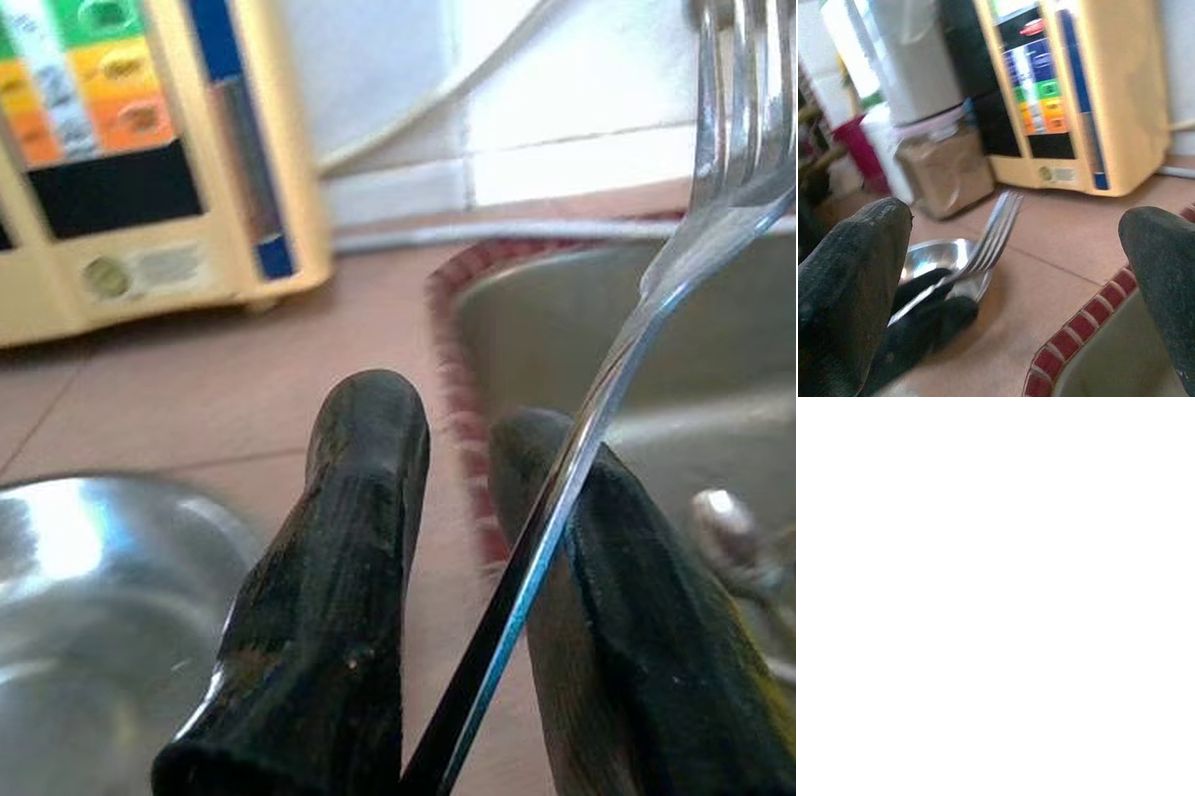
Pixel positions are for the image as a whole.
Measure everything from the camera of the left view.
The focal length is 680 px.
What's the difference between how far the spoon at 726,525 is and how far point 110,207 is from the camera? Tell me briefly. About 0.082 m further away.
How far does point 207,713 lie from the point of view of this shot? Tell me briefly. About 0.053 m.
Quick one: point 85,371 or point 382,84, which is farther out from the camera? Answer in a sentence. Point 382,84 is further away.
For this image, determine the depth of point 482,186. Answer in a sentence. I'd estimate 0.461 m.
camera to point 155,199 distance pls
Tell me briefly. Somewhere near 0.290 m.
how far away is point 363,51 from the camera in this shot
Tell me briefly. About 0.415 m.
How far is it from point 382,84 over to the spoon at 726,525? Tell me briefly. About 0.341 m apart.
